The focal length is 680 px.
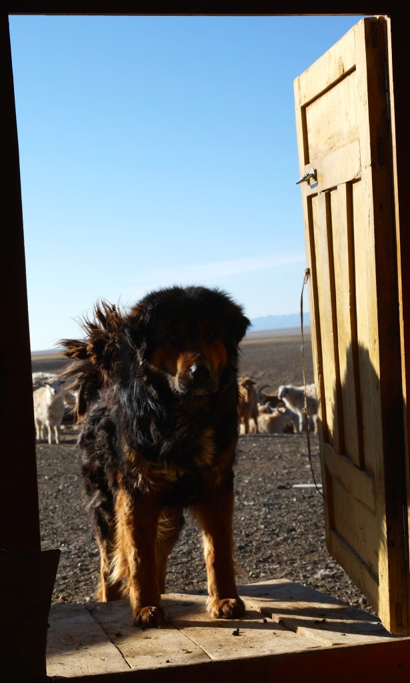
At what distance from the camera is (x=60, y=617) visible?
420 centimetres

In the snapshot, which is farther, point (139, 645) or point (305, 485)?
point (305, 485)

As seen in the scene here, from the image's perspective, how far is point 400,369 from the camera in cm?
314

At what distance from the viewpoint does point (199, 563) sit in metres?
6.90

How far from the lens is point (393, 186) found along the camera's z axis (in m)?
3.04

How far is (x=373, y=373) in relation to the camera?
129 inches

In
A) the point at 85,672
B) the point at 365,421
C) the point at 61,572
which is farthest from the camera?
the point at 61,572

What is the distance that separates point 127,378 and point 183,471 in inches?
27.7

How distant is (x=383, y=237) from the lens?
10.2 ft

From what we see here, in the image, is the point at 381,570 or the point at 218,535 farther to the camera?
the point at 218,535

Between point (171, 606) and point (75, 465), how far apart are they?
30.1ft

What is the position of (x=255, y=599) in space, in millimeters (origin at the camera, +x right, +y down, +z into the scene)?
(326, 1664, 4352)

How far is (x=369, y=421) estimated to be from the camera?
3482 millimetres

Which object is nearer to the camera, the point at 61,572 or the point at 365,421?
the point at 365,421

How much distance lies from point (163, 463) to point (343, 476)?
1.11 m

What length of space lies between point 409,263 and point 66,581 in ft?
15.9

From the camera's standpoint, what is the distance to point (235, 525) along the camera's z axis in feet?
26.6

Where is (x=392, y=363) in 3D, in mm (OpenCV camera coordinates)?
(874, 101, 3152)

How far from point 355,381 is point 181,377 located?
98cm

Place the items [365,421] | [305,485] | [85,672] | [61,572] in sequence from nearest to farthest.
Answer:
1. [85,672]
2. [365,421]
3. [61,572]
4. [305,485]

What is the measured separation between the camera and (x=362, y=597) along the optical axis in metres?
5.77

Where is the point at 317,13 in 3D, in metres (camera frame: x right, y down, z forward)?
(0.47, -1.38, 2.85)

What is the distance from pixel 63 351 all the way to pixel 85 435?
31.3 inches
